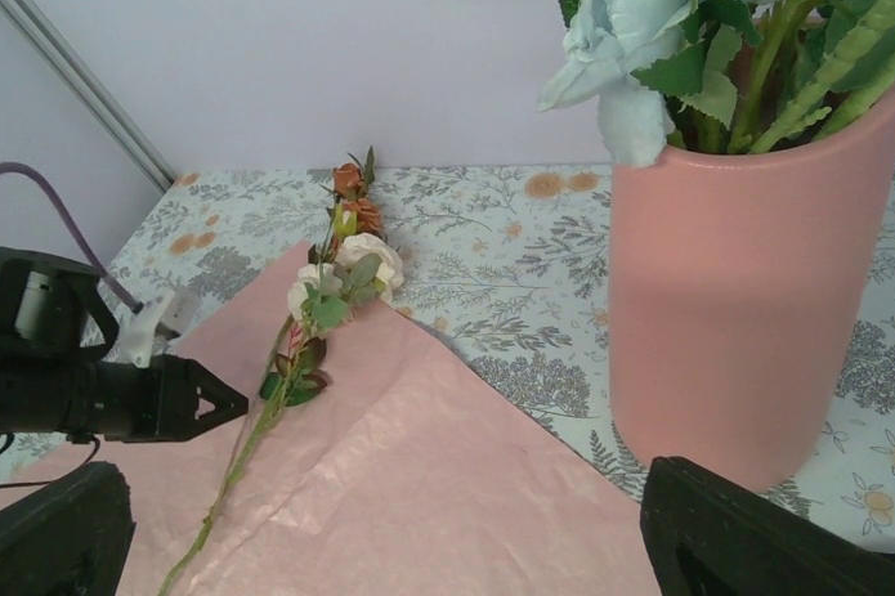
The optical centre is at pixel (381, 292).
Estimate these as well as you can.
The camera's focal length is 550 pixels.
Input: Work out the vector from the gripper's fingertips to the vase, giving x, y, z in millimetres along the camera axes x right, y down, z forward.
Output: (128, -55, 100)
